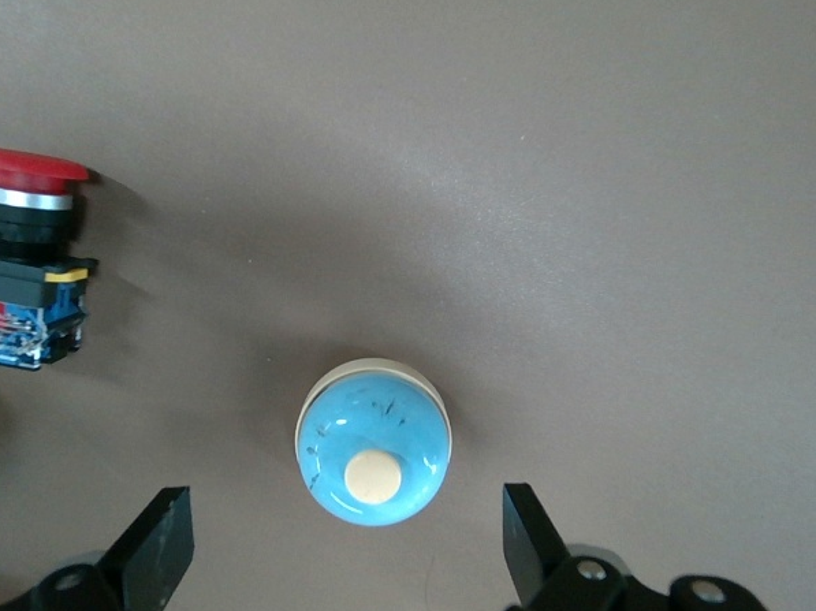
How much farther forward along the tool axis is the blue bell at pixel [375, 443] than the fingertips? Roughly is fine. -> 1 in
